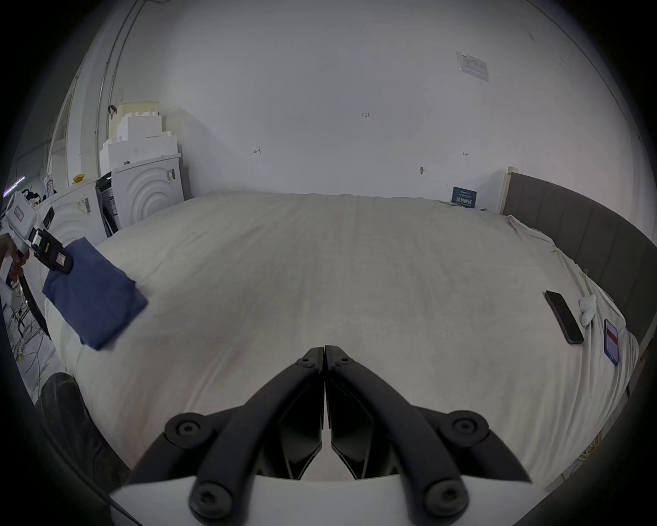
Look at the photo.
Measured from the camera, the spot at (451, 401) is 5.7 inches away.
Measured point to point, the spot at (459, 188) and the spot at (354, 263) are 41.4 inches apart.
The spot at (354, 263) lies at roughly 14.6 inches from the camera.
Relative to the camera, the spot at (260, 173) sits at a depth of 43.1 inches.
